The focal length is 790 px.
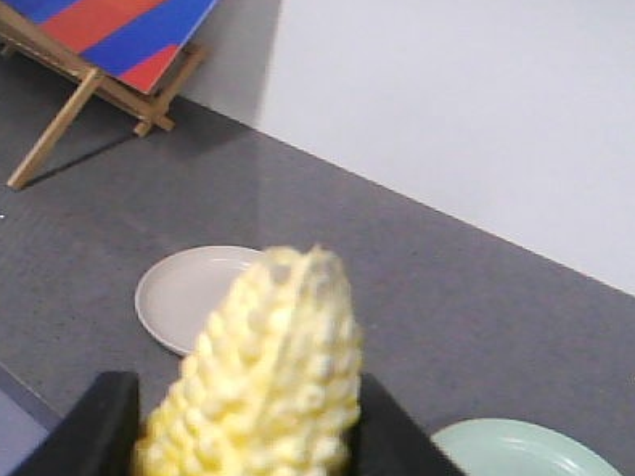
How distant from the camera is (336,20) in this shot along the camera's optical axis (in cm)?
110.5

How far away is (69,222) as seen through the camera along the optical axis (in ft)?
3.284

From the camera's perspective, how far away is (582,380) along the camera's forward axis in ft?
2.845

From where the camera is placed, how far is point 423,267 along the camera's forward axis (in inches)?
39.70

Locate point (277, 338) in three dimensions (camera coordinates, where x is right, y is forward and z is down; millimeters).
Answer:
(-5, 96, 12)

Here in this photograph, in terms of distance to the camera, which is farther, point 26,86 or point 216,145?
point 26,86

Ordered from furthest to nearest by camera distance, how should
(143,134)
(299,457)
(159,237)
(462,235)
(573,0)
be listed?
(143,134) → (462,235) → (159,237) → (573,0) → (299,457)

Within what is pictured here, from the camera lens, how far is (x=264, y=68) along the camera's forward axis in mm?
1218

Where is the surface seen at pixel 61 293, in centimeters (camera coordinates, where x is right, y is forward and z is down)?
(-29.0, 88.5, 6.4)

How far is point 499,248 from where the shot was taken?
1061 millimetres

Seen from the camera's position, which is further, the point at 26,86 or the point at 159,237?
the point at 26,86

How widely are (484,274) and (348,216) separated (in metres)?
0.196

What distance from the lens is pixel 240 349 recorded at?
0.098 meters

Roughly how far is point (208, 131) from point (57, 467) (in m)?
1.195

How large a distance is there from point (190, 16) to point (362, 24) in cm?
23.2

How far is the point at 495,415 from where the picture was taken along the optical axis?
810mm

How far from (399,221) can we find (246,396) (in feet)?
3.312

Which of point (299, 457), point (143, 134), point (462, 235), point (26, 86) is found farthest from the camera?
point (26, 86)

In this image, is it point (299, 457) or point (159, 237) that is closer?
point (299, 457)

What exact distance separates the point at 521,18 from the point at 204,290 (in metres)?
0.482

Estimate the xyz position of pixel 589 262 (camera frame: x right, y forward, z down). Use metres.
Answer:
(0.333, 1.026, 0.031)

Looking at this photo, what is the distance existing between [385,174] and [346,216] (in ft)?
0.360

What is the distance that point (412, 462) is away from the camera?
89mm
